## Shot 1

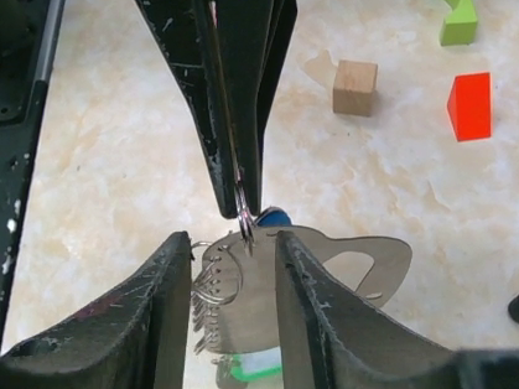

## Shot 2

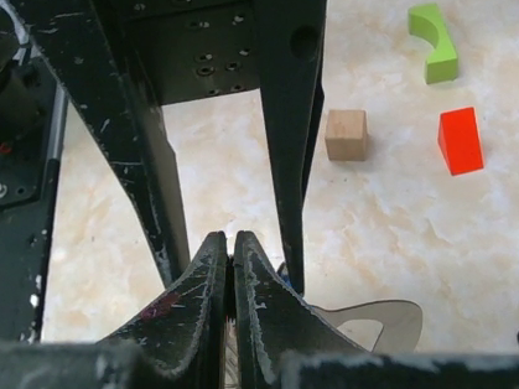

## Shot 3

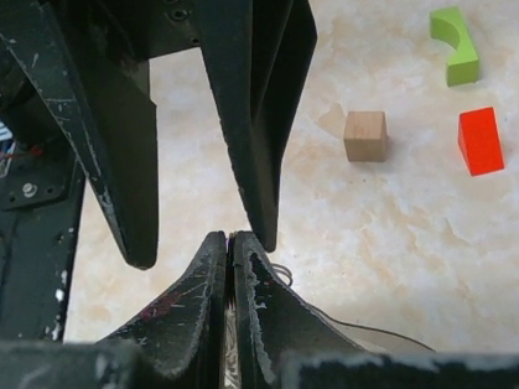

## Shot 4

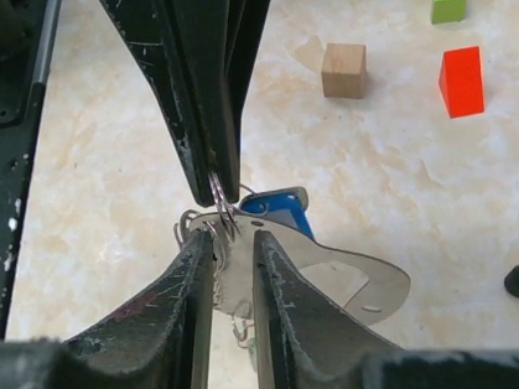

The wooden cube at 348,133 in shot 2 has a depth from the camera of 419 millimetres.
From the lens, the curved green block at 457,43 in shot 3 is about 479 millimetres away.
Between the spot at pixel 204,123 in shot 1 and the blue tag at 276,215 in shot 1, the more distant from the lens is the blue tag at 276,215 in shot 1.
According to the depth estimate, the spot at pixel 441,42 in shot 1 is 447 millimetres from the camera.
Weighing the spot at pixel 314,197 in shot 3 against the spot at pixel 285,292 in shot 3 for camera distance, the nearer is the spot at pixel 285,292 in shot 3.
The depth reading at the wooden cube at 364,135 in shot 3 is 422 millimetres.
